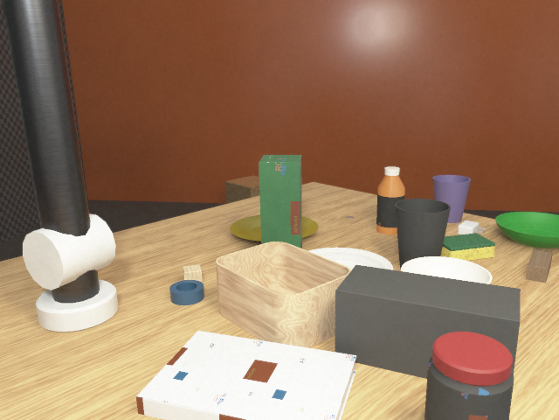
* **proximity winner pixel <283, 367> vs the block at <192, 272>:** pixel <283, 367>
* **camera range to the charger at <469, 227> (m):** 1.039
* **pixel <515, 219> depth (m):** 1.066
* **the cup at <452, 193> depth (from camera) (m):** 1.103
* **farther from camera (pixel <383, 247> vs pixel <93, 417>):** pixel <383, 247>
* **estimated 3D distance, the cup at <452, 193> to the charger at <469, 227> (m):** 0.097
* **3D dist pixel <515, 219> to the block at <192, 272> (m):** 0.685
